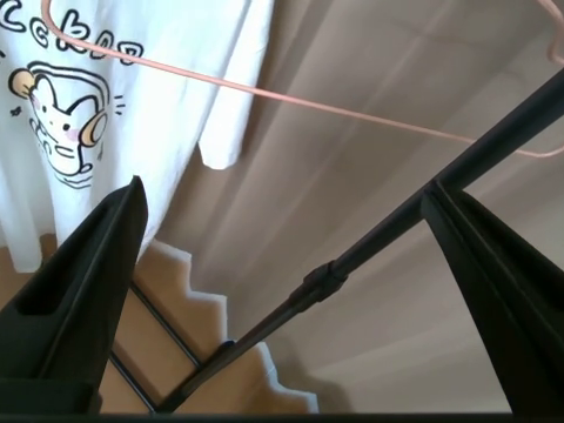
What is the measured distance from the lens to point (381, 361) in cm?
80.2

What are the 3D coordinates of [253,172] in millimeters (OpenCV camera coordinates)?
(-58, -77, 739)

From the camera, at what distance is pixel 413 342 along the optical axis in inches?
28.07

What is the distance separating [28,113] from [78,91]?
0.299 ft

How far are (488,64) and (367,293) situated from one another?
0.465 m

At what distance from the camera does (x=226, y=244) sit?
953mm

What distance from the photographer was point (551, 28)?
372 mm

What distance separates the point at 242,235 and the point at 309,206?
0.239m

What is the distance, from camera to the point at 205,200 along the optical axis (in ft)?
2.915

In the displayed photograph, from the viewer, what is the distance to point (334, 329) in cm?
87.6

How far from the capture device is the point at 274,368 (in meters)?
1.171

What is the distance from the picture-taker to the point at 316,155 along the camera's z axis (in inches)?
26.06

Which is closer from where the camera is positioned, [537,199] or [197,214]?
[537,199]

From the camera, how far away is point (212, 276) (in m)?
1.094

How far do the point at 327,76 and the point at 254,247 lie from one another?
0.488 m

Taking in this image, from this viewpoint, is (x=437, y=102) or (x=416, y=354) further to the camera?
(x=416, y=354)

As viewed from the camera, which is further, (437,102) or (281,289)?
(281,289)

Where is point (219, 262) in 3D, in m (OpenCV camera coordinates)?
(-0.173, 0.139, 1.027)

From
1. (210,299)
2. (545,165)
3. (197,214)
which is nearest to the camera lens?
(545,165)

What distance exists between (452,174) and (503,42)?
9.72 inches

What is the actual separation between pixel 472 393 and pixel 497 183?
404mm

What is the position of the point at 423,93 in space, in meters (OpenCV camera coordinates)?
(0.177, -0.149, 0.488)

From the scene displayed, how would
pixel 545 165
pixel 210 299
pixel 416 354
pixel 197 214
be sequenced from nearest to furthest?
1. pixel 545 165
2. pixel 416 354
3. pixel 197 214
4. pixel 210 299
